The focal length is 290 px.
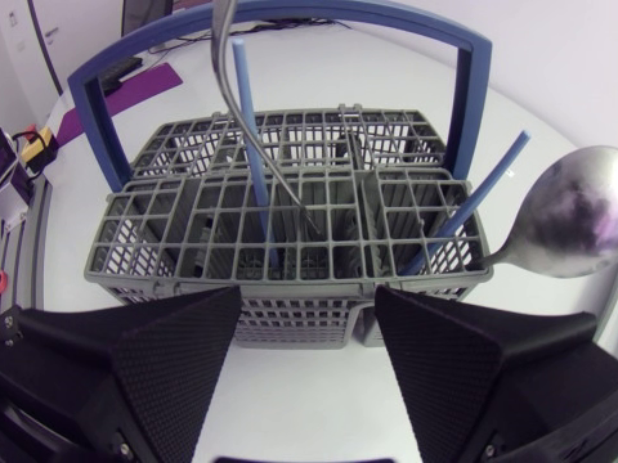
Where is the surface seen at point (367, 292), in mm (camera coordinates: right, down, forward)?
(25, 26, 122)

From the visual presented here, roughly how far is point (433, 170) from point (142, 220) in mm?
171

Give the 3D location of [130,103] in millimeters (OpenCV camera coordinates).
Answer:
(-405, -284, 525)

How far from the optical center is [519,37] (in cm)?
37.9

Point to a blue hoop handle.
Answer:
[473, 89]

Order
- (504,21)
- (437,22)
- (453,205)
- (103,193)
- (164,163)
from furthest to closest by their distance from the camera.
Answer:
1. (504,21)
2. (103,193)
3. (164,163)
4. (453,205)
5. (437,22)

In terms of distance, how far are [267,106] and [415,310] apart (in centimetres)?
44.9

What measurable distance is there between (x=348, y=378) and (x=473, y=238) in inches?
5.56

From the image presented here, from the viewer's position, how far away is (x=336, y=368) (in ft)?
0.688

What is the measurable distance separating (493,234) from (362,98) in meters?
0.315

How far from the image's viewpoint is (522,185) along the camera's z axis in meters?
0.320

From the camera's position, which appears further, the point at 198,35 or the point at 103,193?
the point at 198,35

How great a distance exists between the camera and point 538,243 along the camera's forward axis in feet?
0.266

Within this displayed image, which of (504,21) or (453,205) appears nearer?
(453,205)

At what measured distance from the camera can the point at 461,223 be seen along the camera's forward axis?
0.425 ft

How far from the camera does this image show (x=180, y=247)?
13.8 centimetres

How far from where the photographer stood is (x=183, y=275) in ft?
0.444

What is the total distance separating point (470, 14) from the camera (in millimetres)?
441
